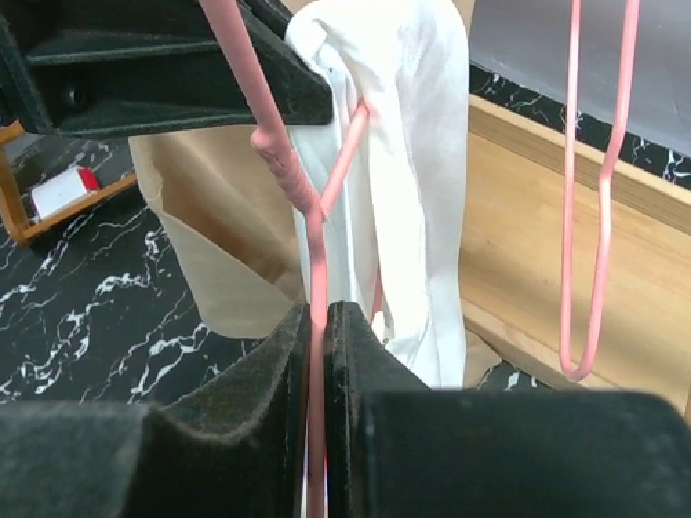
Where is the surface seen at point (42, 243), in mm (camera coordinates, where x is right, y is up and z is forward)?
(-376, 20, 672)

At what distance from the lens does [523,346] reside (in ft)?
1.63

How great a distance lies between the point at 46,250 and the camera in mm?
668

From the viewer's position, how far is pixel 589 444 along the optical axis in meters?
0.03

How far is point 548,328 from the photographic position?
1.793 feet

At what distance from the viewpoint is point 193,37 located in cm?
13.9

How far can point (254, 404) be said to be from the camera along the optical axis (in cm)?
7.8

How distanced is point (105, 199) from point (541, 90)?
0.56 metres

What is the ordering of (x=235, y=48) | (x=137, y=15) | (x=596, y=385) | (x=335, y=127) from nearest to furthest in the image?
1. (x=235, y=48)
2. (x=137, y=15)
3. (x=335, y=127)
4. (x=596, y=385)

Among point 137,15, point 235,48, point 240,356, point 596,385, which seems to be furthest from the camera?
point 240,356

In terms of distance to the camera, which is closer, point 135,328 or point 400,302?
point 400,302

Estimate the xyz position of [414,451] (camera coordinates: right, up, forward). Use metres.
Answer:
(0.005, -0.013, 0.037)

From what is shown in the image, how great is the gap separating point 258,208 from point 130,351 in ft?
1.07

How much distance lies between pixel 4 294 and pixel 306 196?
25.86 inches

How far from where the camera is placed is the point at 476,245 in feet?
1.94

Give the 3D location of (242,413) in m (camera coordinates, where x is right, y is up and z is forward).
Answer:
(-0.014, -0.021, 0.073)

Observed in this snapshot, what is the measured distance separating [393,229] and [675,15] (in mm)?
509

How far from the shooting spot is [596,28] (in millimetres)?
582

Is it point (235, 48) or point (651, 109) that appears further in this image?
point (651, 109)

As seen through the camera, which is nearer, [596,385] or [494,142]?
[596,385]

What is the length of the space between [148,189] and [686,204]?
51.6 cm

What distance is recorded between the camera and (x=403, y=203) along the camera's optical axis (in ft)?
0.62

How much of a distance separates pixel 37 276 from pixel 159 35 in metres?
0.61
